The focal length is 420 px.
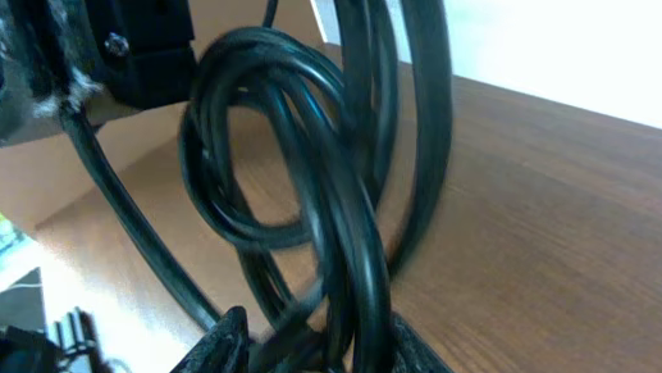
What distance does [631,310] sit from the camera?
1.321ft

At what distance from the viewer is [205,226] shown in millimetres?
685

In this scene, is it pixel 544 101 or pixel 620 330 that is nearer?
pixel 620 330

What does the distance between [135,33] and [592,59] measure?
0.614m

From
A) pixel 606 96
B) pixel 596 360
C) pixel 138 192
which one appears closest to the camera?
pixel 596 360

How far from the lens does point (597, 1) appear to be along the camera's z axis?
52.3 cm

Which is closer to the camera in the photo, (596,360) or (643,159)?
(596,360)

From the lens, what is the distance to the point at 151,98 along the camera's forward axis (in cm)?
15.0

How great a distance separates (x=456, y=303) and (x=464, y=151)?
0.844ft

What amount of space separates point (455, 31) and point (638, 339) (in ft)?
1.778

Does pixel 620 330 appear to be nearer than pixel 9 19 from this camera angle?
No

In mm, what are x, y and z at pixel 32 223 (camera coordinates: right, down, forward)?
(-636, 79, 857)

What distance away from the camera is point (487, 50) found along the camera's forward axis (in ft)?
2.309

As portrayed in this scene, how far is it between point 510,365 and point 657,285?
0.545 feet

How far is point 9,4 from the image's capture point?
0.253 ft

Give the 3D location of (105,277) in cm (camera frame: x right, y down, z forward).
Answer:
(-36.9, 14.9, 66.5)

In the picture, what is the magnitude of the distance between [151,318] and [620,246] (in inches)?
23.05

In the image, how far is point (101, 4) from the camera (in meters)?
0.131

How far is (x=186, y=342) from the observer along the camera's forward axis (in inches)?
20.65

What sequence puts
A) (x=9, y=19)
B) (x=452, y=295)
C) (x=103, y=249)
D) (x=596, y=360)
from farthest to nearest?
(x=103, y=249) → (x=452, y=295) → (x=596, y=360) → (x=9, y=19)

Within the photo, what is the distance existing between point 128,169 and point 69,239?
0.196 m

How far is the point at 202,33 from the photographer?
2.993ft

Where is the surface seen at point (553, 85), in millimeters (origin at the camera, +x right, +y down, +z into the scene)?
(339, -155, 642)
